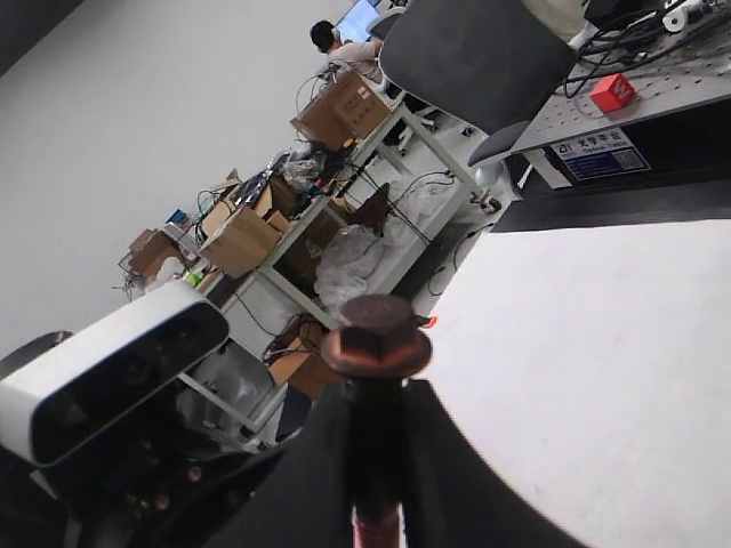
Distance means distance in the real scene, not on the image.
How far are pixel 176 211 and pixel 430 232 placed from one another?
2.180 m

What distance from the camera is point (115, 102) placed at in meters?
4.066

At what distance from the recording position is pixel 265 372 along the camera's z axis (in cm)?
353.1

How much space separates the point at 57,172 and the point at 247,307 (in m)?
1.915

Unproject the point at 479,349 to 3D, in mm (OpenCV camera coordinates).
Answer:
(117, 109, 610)

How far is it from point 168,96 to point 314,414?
14.602 ft

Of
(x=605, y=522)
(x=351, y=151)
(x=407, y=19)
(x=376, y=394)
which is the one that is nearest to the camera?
(x=376, y=394)

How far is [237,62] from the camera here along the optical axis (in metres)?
4.211

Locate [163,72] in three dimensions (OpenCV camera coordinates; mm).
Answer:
(-1505, -1286, 4105)

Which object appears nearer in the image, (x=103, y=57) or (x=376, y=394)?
(x=376, y=394)

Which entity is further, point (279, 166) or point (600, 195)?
point (279, 166)

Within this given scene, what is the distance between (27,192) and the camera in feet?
13.241

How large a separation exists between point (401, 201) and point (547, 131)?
2600mm

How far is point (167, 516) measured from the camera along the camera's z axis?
0.197 m

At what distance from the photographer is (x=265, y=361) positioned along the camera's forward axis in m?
3.097

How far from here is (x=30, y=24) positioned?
3.835 metres

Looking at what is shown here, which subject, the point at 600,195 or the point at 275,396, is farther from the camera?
the point at 275,396

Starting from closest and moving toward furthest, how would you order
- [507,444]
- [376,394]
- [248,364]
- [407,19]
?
[376,394]
[507,444]
[407,19]
[248,364]

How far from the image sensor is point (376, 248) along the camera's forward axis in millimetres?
3189

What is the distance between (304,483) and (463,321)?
0.607 meters

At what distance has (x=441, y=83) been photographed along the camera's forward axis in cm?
152.7

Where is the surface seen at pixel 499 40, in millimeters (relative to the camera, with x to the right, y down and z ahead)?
(353, -574, 1550)

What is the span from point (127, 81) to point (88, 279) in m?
1.494
